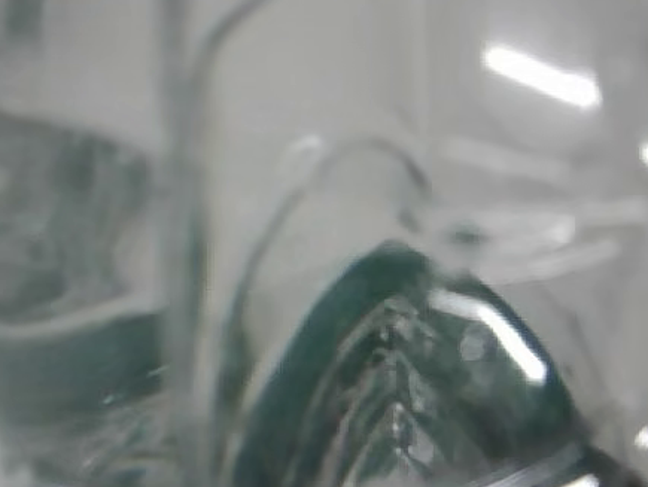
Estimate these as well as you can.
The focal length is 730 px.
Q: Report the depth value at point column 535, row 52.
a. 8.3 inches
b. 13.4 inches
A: b
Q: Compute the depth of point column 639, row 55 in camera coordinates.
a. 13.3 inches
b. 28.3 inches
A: a
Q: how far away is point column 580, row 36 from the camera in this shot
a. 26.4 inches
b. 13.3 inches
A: b
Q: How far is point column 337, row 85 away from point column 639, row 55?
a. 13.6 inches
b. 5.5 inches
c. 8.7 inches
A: b
